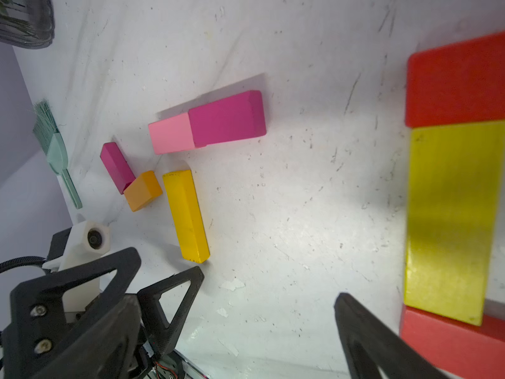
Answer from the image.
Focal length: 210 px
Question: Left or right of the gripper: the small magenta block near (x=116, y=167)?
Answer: From what I can see, left.

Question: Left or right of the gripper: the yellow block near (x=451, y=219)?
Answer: From what I can see, right.

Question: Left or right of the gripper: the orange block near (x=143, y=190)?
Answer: From what I can see, left.

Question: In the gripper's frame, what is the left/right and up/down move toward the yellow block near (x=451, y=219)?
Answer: It's 98 mm to the right and 32 mm up in the gripper's frame.

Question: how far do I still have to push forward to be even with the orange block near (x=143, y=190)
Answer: 156 mm along the approach axis.

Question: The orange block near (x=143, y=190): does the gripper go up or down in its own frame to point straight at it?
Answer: To aim directly at the orange block near (x=143, y=190), the end effector must shift, in its own frame, down.

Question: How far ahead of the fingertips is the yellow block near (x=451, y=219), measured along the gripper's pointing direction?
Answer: About 18 mm, forward only.

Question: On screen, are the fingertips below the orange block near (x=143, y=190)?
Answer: Yes.

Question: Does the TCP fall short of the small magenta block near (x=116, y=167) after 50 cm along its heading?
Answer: no

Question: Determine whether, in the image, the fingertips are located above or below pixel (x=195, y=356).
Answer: In the image, the fingertips are above pixel (x=195, y=356).

